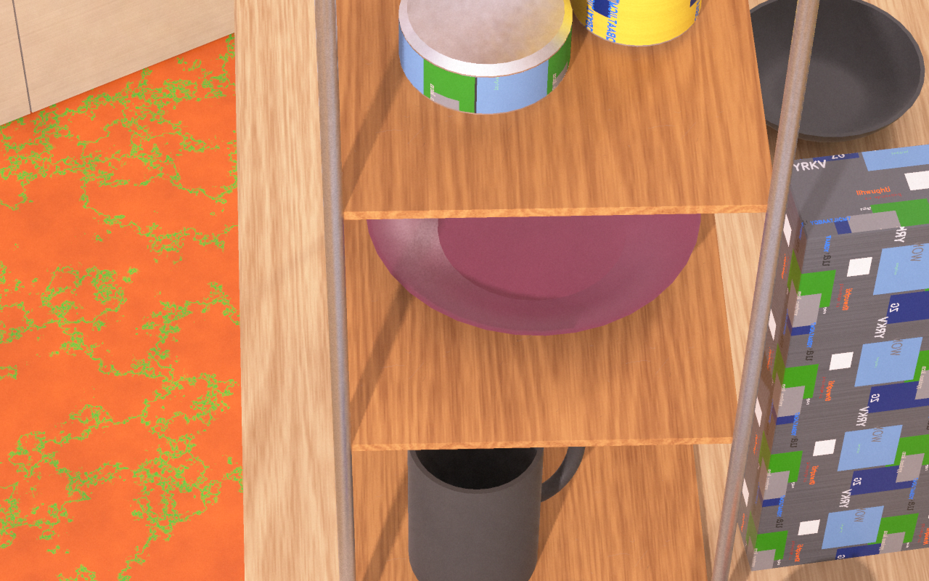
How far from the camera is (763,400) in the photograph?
1511 mm

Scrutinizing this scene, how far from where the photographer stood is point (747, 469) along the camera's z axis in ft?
5.16

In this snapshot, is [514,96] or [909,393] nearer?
[514,96]

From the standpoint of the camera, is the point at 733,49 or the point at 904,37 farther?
the point at 904,37

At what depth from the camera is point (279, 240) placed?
1.76 meters

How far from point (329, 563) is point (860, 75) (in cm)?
53.4

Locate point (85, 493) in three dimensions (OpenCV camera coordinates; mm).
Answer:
(-364, 195, 2586)

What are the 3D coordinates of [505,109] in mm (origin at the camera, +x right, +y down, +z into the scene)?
(20, -88, 1309)

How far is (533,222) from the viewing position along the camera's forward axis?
151.3cm

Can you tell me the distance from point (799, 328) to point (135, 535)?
1.25m

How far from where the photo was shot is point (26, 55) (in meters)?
2.83

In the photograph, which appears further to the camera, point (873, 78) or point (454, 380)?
point (873, 78)

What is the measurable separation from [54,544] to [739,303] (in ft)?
3.35

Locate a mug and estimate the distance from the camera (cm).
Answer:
[479,518], 150.5 cm

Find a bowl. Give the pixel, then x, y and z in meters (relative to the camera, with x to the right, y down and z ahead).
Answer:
(844, 68), at (0.262, -0.153, 1.859)

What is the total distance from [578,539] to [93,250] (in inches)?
50.07

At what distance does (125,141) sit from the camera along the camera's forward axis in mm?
2878

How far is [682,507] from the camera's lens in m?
1.62

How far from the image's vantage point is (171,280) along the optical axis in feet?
9.04
